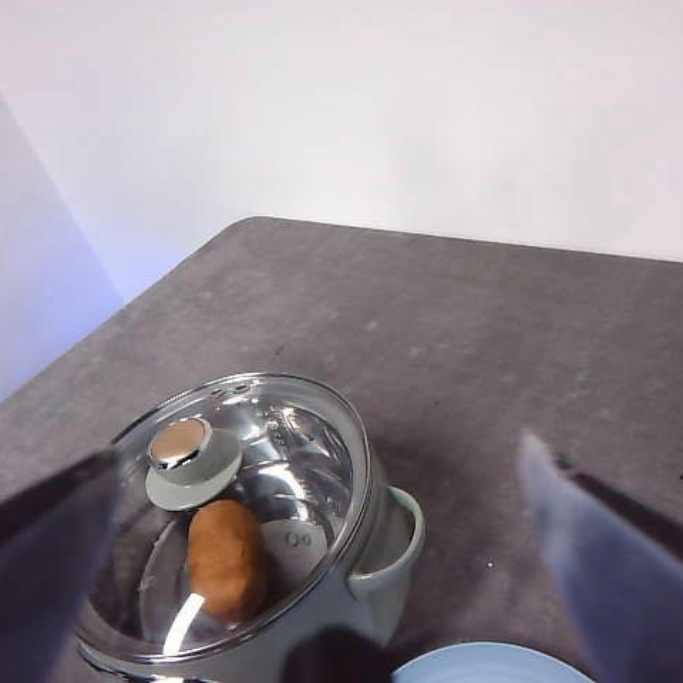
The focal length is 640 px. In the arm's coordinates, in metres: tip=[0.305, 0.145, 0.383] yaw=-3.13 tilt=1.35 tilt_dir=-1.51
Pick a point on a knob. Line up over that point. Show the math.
Knob: pixel (185, 453)
Going straight down, the gripper lands: below the image
Error right in the image: about -0.143 m
Error up in the image: about 0.231 m
Image right, in the arm's axes = (cos(yaw), sin(yaw)) = (cos(-3.13), sin(-3.13)) = (-1.000, -0.012)
Image up, in the arm's axes = (-sin(yaw), cos(yaw)) = (0.012, -1.000)
Move = error right * image right + error up * image up = -0.143 * (-1.000, -0.012) + 0.231 * (0.012, -1.000) = (0.146, -0.229) m
Target = tip + move = (0.305, 0.145) + (0.146, -0.229) = (0.451, -0.084) m
Distance to move = sqrt(0.146^2 + (-0.229)^2) = 0.272 m
Already lined up (within 0.02 m)? 0.272 >= 0.02, so no
